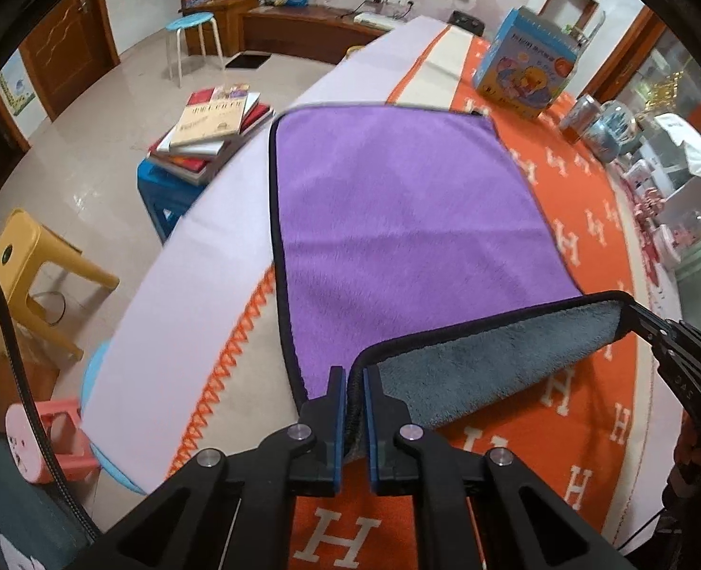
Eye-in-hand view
<question>Is the spot at column 574, row 448 or the spot at column 545, row 332 the nearer one?</question>
<answer>The spot at column 545, row 332 is closer to the camera.</answer>
<question>Is the spot at column 487, row 458 or the spot at column 229, row 437 the nearer one?</question>
<answer>The spot at column 487, row 458 is closer to the camera.</answer>
<question>Is the spot at column 172, row 273 or the spot at column 399, row 383 the nearer one?</question>
<answer>The spot at column 399, row 383 is closer to the camera.</answer>
<question>How far back from the lens is the spot at column 578, row 418?</question>
<answer>Close to 200 mm.</answer>
<question>how far the spot at column 578, row 418 from the spot at column 229, row 437</question>
<answer>Looks like 310 mm.</answer>
<question>What's the spatial distance between the spot at column 574, row 448 and the spot at column 545, row 332?</question>
<answer>~158 mm</answer>
